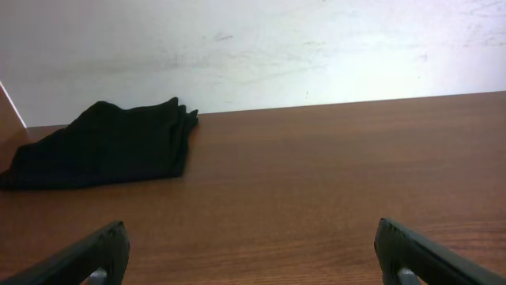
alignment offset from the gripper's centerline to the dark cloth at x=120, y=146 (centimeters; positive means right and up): (-24.6, -14.0)
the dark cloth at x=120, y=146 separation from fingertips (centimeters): 44.9
